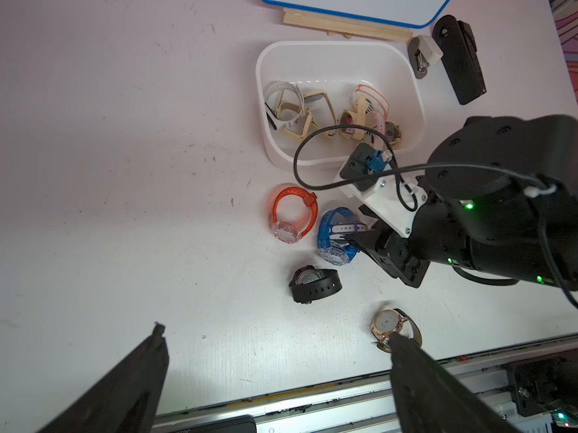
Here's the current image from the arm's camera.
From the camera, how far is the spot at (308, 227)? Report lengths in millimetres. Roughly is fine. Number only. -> 334
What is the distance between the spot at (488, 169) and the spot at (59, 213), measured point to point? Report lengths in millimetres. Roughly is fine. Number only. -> 414
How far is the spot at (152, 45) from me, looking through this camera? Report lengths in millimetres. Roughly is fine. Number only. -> 335
